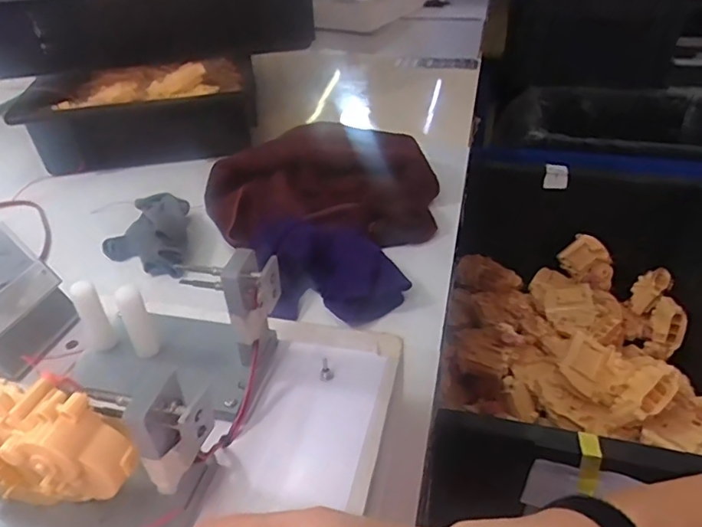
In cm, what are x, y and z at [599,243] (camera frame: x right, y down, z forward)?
(41.8, -3.4, 89.9)

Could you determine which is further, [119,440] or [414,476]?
[414,476]

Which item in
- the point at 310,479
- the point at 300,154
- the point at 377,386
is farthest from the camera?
the point at 300,154

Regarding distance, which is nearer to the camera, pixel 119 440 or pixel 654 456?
pixel 119 440

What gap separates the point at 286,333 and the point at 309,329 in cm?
1.7

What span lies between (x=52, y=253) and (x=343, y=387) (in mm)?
425

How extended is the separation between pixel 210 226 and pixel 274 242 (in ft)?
0.39

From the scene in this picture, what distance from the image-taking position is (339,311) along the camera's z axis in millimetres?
481

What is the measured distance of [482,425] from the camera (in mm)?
485

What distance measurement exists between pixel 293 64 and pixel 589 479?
29.32 inches

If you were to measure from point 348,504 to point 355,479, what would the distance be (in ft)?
0.04

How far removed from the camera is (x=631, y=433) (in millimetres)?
615

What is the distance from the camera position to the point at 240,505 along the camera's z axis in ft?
0.91

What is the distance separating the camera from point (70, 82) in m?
0.78

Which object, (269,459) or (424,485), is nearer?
(269,459)

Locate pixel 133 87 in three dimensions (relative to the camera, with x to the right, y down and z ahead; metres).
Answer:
(-0.333, -0.270, 0.821)

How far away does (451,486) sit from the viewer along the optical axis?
536mm

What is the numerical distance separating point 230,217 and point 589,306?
553 millimetres

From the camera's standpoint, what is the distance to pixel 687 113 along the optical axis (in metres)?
2.09

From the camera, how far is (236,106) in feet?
2.59

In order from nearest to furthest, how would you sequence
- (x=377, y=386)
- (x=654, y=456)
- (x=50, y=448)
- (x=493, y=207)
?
1. (x=50, y=448)
2. (x=377, y=386)
3. (x=654, y=456)
4. (x=493, y=207)

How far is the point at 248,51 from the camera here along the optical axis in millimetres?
858

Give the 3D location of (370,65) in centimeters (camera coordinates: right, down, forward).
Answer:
(4.9, -49.2, 132.9)
